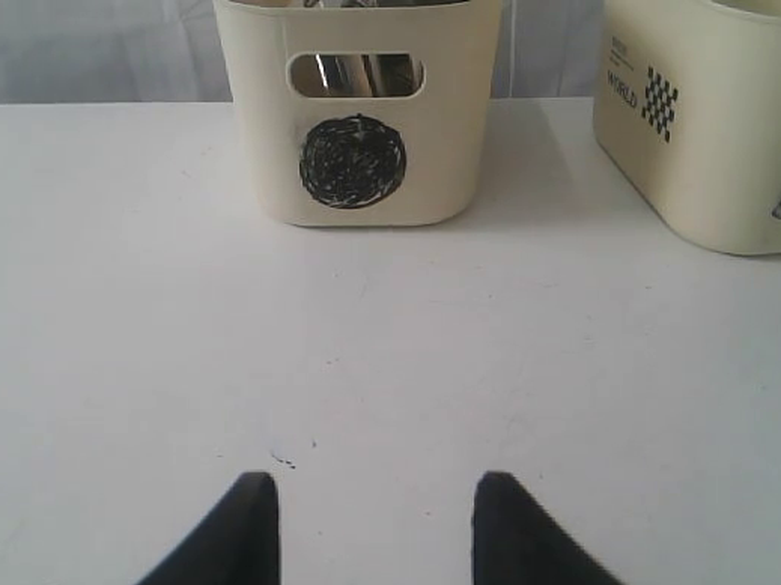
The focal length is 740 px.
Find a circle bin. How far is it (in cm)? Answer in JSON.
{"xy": [333, 161], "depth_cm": 46.1}
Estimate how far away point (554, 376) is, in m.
0.377
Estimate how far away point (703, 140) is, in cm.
43.5
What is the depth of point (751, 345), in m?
0.395
